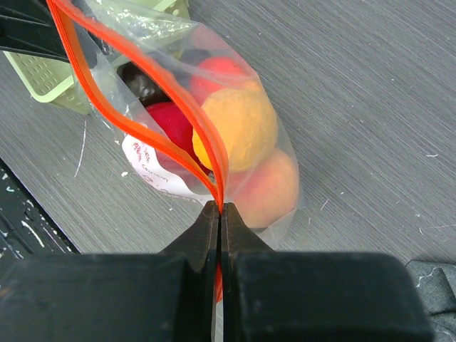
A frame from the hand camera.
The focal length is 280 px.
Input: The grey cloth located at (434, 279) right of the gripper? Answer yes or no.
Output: Yes.
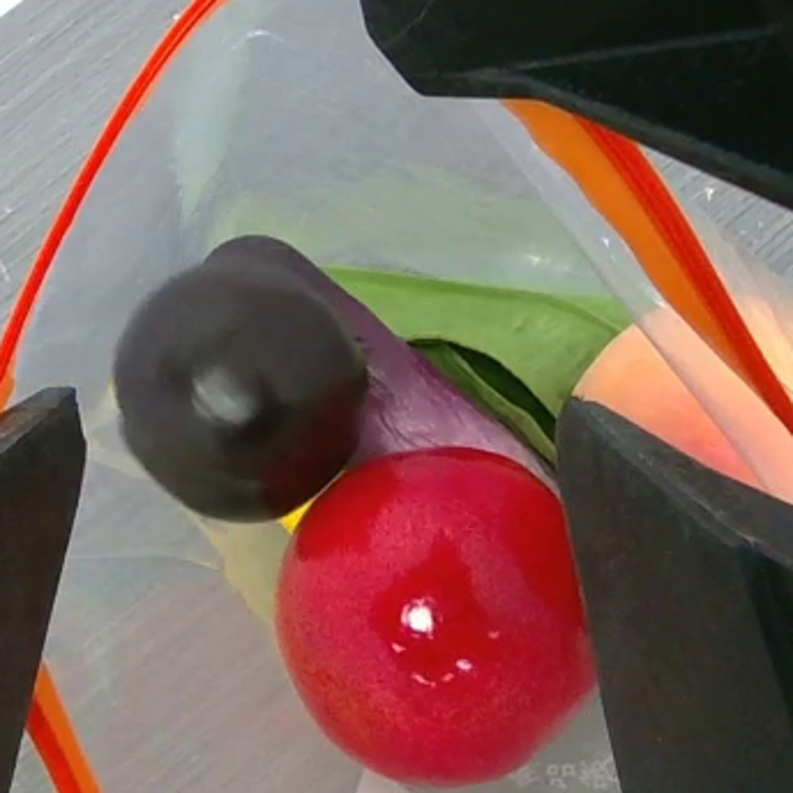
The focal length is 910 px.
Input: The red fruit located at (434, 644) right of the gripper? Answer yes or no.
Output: Yes.
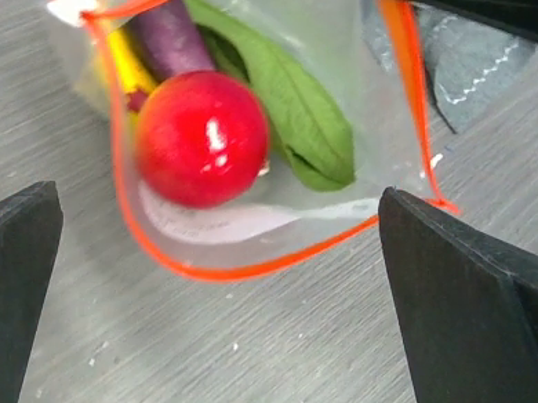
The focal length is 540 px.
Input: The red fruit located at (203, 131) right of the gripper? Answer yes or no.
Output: No.
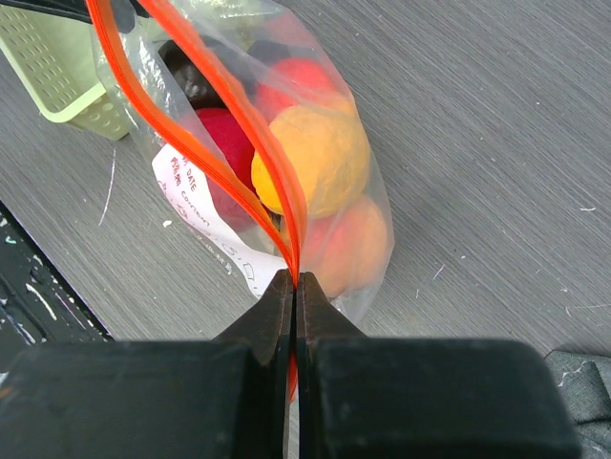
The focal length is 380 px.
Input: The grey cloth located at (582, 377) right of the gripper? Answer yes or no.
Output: Yes.
